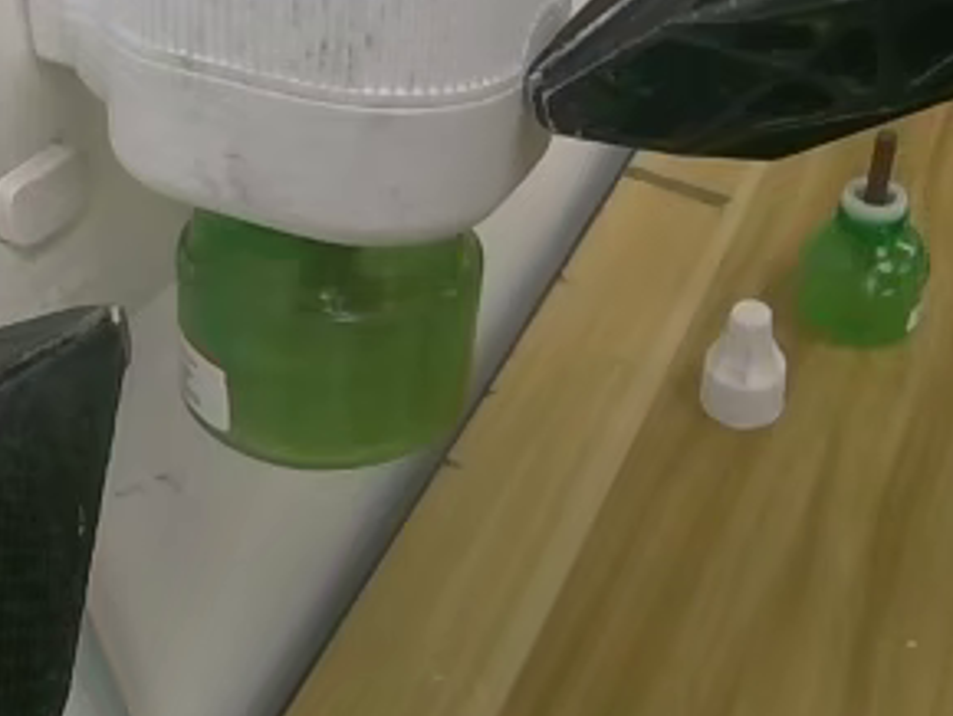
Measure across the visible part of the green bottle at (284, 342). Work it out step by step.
Physical size ≈ 4.1 cm
Opposite edges: (181, 335), (470, 357)
Size in pixels = √((470 - 181)² + (357 - 335)²) = 290 px
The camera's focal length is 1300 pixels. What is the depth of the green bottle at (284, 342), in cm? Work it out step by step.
Depth = focal length × physical size / size in pixels = 1300 × 4.1 / 290 = 18.4 cm
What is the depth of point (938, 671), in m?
0.349
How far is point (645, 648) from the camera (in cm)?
36.3
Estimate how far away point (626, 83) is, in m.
0.151
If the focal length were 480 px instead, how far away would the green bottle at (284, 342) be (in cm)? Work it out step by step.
Depth = focal length × physical size / size in pixels = 480 × 4.1 / 290 = 6.8 cm
